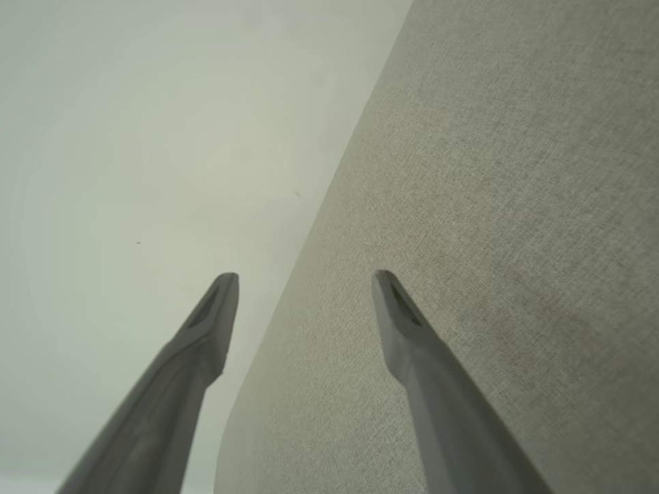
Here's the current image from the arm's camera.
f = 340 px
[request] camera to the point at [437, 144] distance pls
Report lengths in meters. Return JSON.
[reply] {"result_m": 0.230}
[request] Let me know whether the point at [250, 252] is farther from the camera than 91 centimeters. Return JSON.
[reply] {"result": false}
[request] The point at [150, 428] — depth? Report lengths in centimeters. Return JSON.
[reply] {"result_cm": 6.0}
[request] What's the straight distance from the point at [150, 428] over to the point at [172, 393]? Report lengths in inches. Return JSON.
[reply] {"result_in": 0.4}
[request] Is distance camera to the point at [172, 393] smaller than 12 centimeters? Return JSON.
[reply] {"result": true}
